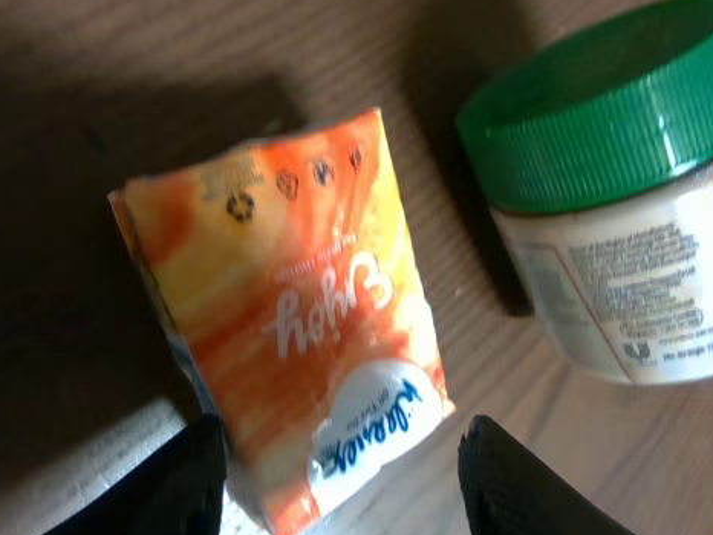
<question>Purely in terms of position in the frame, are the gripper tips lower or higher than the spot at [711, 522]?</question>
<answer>higher</answer>
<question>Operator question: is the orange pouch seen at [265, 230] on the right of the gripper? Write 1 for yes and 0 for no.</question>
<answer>0</answer>
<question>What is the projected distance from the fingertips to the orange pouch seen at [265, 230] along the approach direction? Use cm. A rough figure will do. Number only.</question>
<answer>1</answer>
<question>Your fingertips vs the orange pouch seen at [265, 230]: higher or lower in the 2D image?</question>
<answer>lower</answer>
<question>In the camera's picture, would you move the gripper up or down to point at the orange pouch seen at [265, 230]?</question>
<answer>up</answer>
